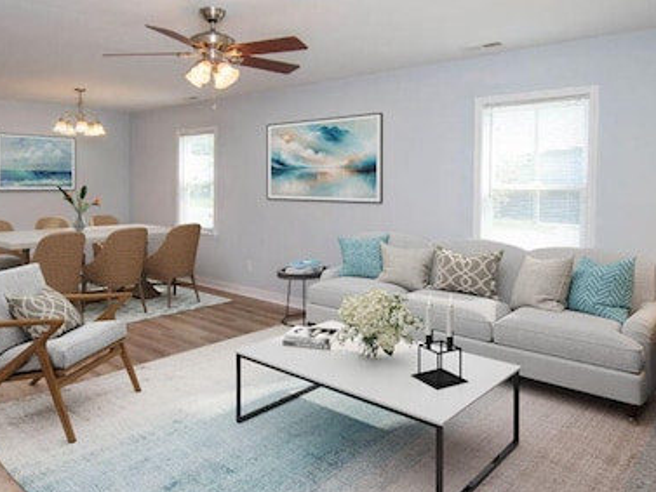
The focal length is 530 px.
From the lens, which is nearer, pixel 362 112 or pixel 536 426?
pixel 536 426

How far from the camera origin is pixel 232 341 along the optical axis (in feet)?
15.2

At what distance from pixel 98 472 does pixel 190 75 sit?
2130mm

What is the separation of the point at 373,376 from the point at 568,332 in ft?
4.84

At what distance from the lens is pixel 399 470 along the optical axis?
2.69 m

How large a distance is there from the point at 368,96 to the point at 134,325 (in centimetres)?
321

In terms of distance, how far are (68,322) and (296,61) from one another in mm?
2888

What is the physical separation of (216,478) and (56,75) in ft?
14.3

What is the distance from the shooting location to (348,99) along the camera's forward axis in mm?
5398

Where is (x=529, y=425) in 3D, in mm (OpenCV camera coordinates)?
(1142, 1014, 3249)

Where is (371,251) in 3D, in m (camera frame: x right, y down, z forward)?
(0.38, 0.03, 4.95)

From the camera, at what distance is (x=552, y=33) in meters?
3.86

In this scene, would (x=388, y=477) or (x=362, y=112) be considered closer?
(x=388, y=477)

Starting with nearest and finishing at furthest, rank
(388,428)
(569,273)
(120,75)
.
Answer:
(388,428) → (569,273) → (120,75)

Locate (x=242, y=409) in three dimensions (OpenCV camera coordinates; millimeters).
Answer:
(-526, 976, 3250)

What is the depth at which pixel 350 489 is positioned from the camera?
251 centimetres

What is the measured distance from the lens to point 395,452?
286 cm

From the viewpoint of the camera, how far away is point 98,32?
3.57 m

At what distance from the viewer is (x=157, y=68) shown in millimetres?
4769

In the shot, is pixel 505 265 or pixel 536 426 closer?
pixel 536 426

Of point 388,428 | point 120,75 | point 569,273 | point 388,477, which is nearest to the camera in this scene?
point 388,477

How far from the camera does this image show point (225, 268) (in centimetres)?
680

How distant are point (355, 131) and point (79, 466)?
3.89 meters
